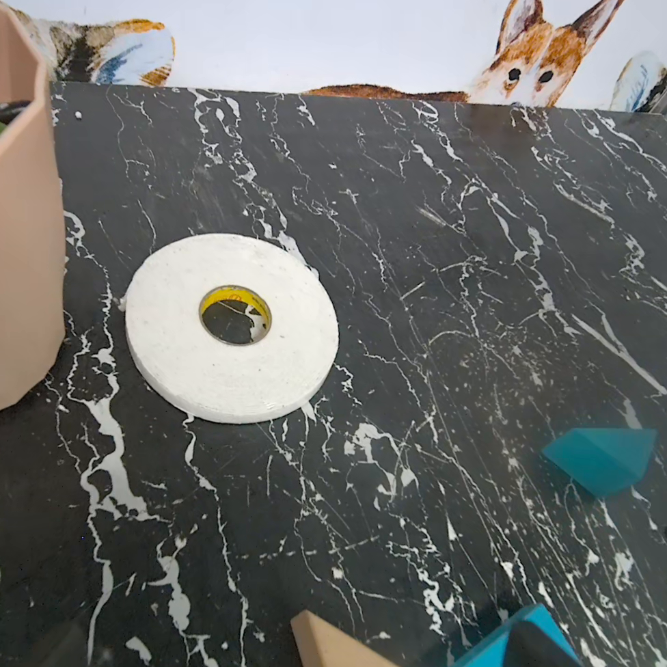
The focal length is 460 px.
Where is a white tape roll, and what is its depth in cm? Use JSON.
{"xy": [227, 382], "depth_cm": 23.8}
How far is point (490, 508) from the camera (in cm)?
24.7
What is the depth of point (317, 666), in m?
0.17
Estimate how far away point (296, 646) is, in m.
0.19
